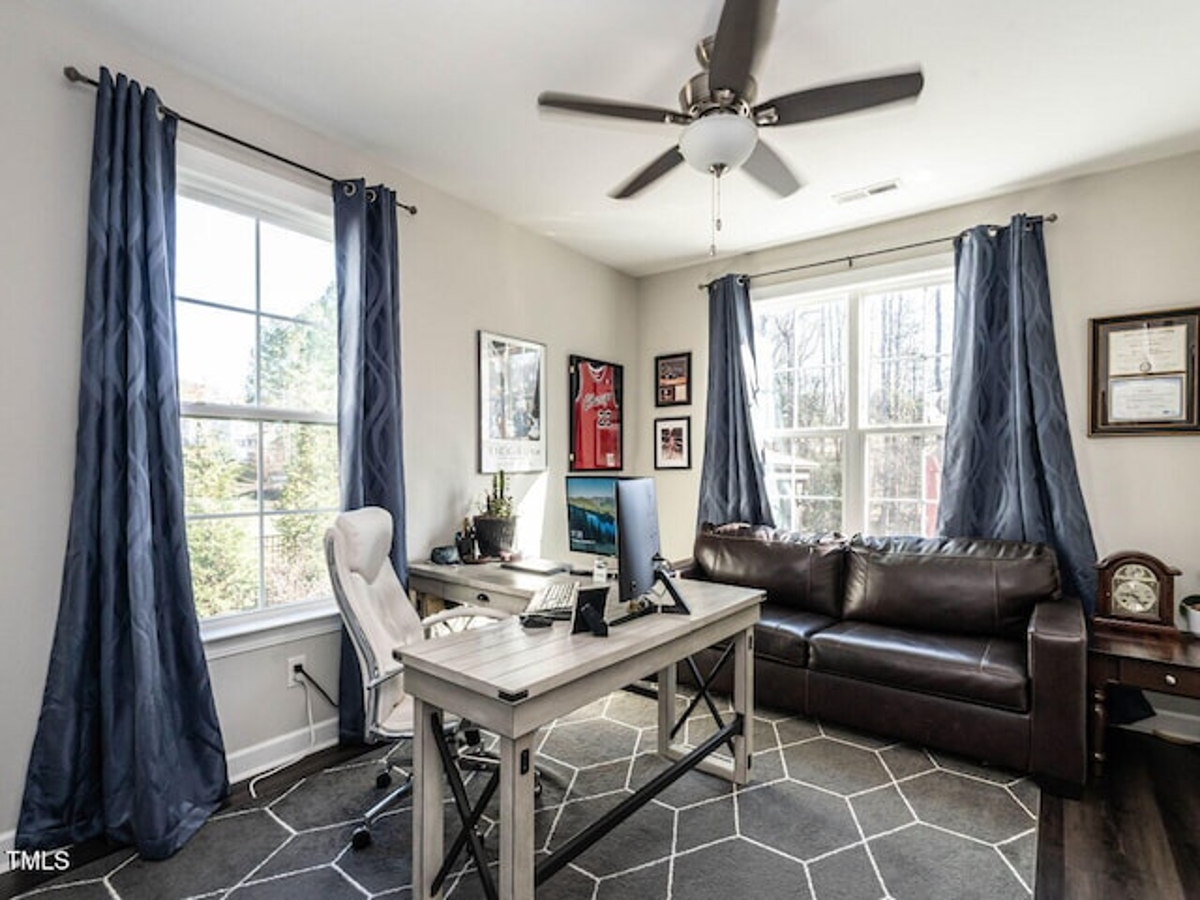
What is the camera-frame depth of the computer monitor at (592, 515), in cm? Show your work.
Edges: (593, 474), (593, 555)
Actual span across the line of sight ≈ 29.9 cm
Apparent span = 555 − 474 = 81 px
Focal length ≈ 610 px
Depth = focal length × actual span / apparent span = 610 × 29.9 / 81 = 225.2 cm
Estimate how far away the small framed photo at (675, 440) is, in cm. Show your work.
Edges: (673, 416), (673, 470)
Actual span across the line of sight ≈ 40.3 cm
Apparent span = 470 − 416 = 54 px
Depth = focal length × actual span / apparent span = 610 × 40.3 / 54 = 455.2 cm
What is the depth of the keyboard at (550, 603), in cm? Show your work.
Edges: (524, 610), (574, 609)
Actual span across the line of sight ≈ 17.9 cm
Apparent span = √((574 − 524)² + (610 − 609)²) = 50 px
Depth = focal length × actual span / apparent span = 610 × 17.9 / 50 = 218.4 cm
